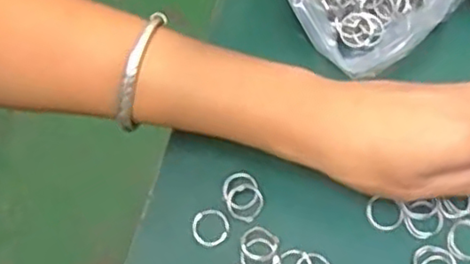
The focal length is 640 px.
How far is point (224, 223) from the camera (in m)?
0.363
